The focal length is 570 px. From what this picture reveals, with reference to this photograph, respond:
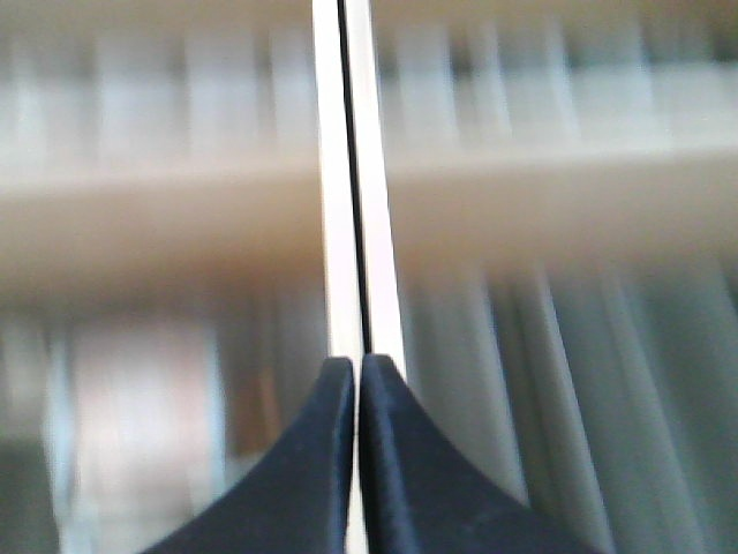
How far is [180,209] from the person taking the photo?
1.449 ft

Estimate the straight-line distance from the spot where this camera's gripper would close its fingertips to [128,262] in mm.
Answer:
426

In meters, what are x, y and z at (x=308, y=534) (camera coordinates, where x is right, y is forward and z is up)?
(-0.005, 0.061, -0.030)

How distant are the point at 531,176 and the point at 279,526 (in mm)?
408

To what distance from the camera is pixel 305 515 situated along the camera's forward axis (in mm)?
65

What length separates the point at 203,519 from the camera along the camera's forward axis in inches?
2.53

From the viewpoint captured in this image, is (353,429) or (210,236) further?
(210,236)

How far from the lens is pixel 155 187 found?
416mm

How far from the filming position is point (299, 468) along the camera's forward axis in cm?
7.7

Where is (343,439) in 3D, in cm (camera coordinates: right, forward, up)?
(-0.2, 8.8, -2.8)

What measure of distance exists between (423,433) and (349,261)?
0.597 feet

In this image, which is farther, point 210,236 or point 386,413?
point 210,236

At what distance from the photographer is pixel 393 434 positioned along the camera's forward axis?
0.086 meters

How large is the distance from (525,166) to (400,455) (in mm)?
376

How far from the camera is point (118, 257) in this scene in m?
0.488

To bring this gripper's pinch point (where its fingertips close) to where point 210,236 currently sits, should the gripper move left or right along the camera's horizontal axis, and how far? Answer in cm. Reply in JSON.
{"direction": "left", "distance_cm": 12.3}

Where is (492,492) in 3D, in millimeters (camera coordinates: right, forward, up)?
(17, 72, -30)

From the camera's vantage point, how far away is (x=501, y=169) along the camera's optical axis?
16.79 inches

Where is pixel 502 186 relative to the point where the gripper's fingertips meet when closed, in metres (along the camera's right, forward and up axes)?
(0.112, 0.324, 0.084)

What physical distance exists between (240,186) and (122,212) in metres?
0.093

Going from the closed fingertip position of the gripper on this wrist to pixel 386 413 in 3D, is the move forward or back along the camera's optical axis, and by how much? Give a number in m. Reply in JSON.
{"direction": "back", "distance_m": 0.029}

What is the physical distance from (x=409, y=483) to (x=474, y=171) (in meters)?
0.374

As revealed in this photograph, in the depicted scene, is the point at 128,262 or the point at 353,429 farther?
the point at 128,262

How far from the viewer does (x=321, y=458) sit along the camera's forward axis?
0.260 feet
